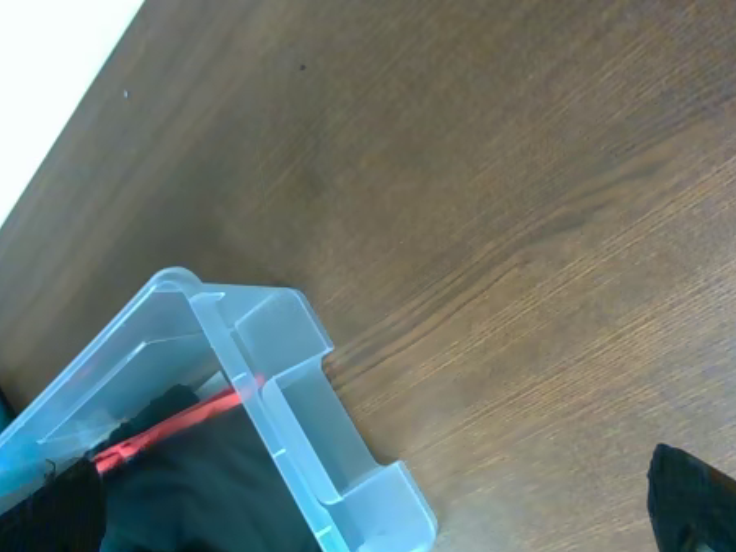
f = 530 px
fingertips to the container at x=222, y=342 along approach axis - 205 mm
fingertip-to-container lateral offset - 81 mm to the left
